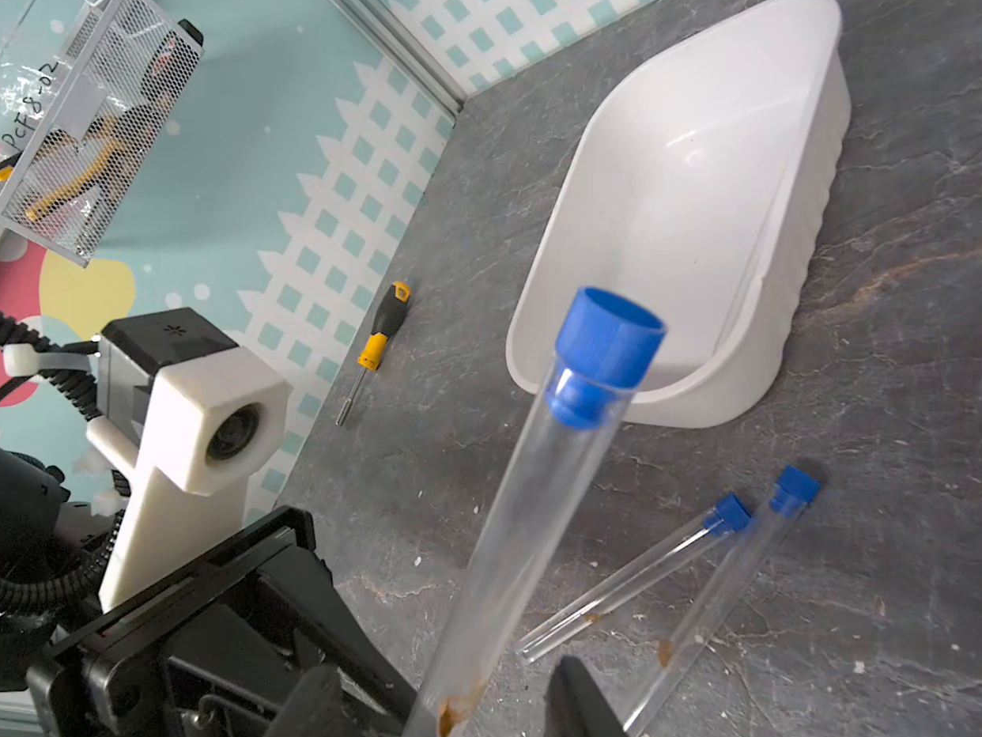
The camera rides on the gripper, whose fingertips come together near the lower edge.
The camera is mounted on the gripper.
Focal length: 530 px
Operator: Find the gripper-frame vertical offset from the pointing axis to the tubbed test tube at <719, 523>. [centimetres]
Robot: 8.4 cm down
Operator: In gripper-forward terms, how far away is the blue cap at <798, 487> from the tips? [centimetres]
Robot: about 14.8 cm
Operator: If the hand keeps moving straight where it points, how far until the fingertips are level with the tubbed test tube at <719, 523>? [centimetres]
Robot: about 15.7 cm
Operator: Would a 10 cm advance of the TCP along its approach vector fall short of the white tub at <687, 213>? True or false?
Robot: true
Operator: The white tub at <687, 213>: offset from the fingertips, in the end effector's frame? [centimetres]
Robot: 17.7 cm to the right, 3.3 cm up, 33.6 cm forward
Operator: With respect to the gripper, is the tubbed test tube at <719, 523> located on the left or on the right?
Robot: right
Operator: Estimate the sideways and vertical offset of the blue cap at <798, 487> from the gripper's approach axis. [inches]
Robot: 6.7 in to the right, 2.3 in down
